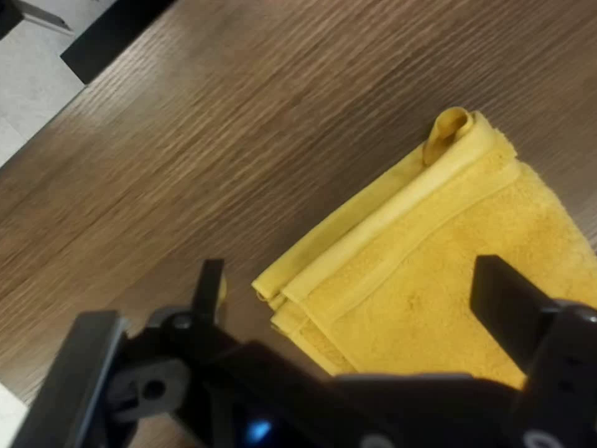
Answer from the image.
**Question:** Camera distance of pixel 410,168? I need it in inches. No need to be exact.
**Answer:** 11 inches

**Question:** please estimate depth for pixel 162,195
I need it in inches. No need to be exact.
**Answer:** 11 inches

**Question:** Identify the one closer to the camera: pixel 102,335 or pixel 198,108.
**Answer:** Pixel 102,335

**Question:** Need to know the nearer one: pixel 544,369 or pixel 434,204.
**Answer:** Pixel 544,369

